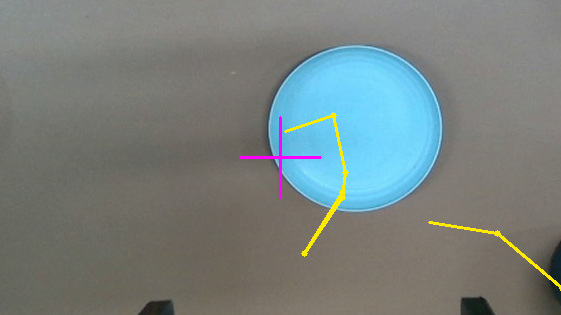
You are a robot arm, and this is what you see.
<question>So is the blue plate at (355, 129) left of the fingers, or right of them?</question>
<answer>right</answer>
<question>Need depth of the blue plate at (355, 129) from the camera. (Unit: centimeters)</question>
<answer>58.0</answer>
